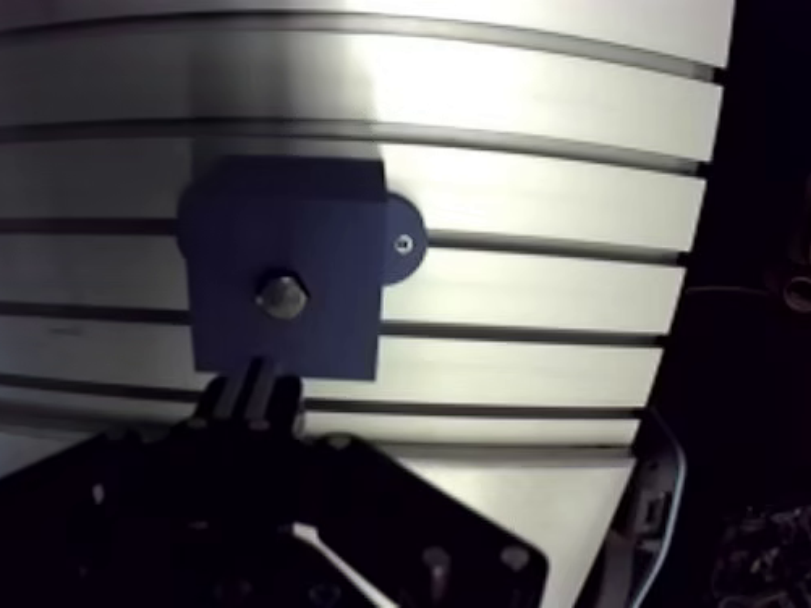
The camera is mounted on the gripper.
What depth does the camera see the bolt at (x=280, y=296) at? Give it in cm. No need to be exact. 23 centimetres.
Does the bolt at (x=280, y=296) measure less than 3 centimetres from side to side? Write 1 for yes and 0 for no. 1
